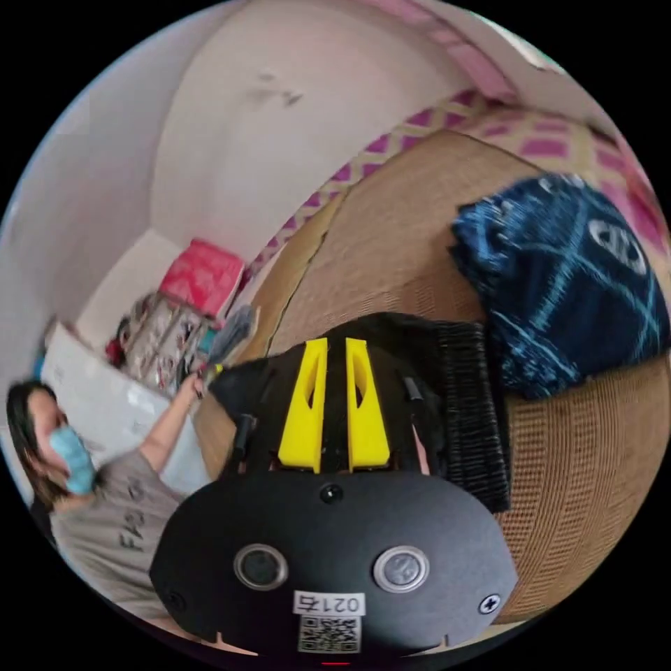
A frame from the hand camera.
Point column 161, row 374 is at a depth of 2.346 m.
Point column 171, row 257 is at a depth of 2.562 m.
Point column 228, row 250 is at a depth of 2.653 m.
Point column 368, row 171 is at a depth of 1.368 m.
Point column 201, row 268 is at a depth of 2.487 m.
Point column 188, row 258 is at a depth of 2.386 m.
